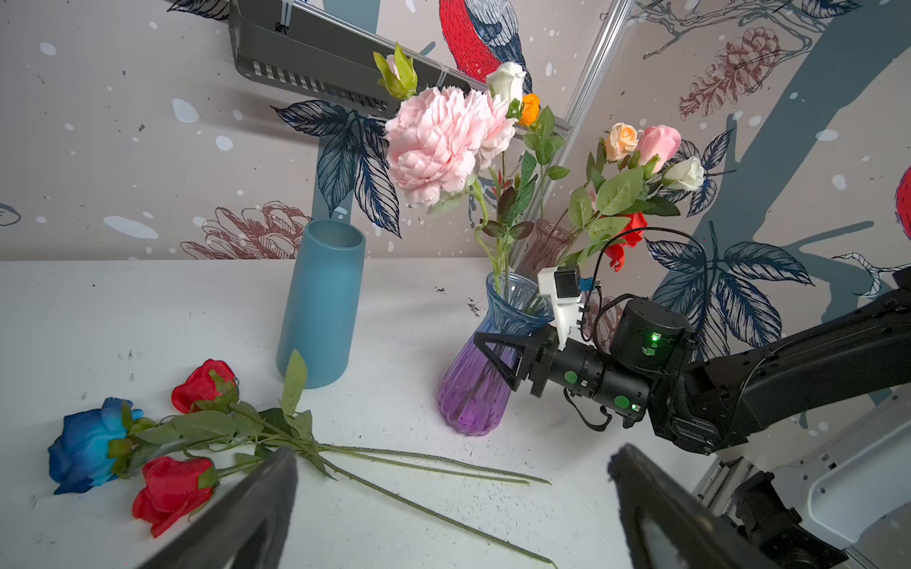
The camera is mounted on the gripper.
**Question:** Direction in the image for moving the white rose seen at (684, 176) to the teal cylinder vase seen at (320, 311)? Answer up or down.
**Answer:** down

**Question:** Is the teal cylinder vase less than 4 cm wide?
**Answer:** no

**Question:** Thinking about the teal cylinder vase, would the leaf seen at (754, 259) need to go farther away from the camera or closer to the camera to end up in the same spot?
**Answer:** closer

